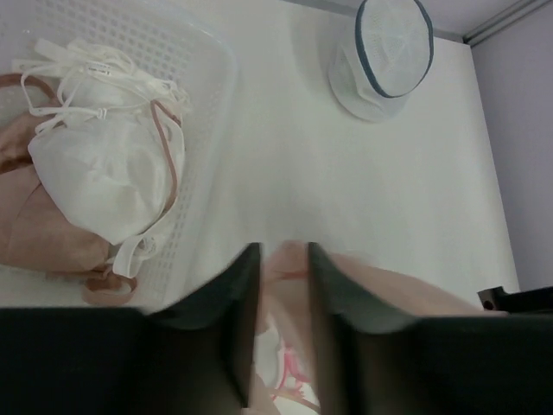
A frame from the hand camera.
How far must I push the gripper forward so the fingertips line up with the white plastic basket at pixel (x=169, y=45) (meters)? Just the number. 0.312
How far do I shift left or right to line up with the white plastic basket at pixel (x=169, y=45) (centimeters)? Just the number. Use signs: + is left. +13.3
